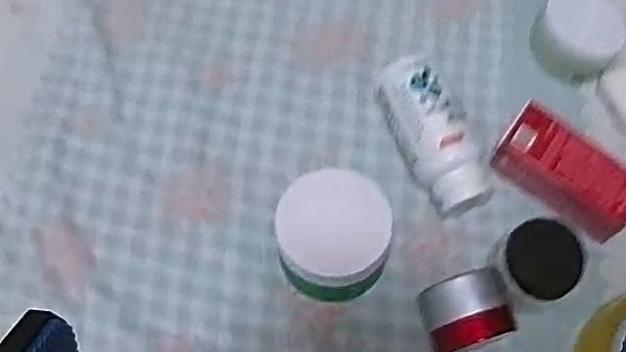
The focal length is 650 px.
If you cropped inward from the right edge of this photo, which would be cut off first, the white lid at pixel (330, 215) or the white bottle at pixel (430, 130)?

the white bottle

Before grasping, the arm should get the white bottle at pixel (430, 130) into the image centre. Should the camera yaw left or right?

right

